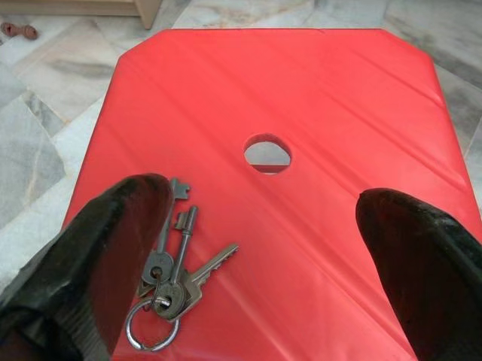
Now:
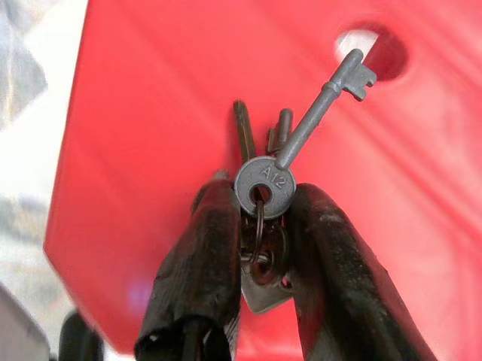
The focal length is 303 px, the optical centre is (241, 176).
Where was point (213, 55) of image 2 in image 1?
[172, 165]
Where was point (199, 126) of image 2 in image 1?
hidden
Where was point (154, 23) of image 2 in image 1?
[140, 148]
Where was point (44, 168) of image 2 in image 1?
hidden
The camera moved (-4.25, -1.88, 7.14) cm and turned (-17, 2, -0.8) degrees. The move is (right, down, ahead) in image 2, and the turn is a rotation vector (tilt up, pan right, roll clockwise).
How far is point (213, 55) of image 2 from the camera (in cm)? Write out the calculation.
Same point in image 1: (172, 165)
Lens distortion: small
Without the rotation = (172, 165) rotated by (17, -2, 0.8) degrees = (157, 70)
Shift in x = 157 - 213 = -56 px
Pixels from centre = 157 - 241 = -84 px
Depth = (focal length × move right - pixels from centre × move ahead) / shift = (303 × (-4.25) - (-84) × 7.14) / (-56) = (-1287.75 - (-599.76)) / (-56) = -687.99 / (-56) = 12.3 cm
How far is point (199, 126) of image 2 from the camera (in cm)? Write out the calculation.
Same point in image 1: hidden, so can't triangulate
Estimated depth ≈ 11.5 cm
